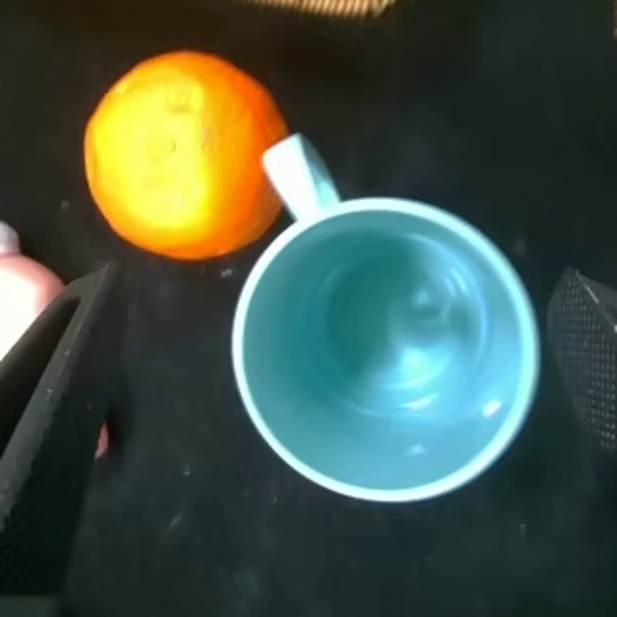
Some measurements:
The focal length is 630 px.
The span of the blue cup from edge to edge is 0.079 m.
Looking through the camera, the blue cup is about 0.244 m away.
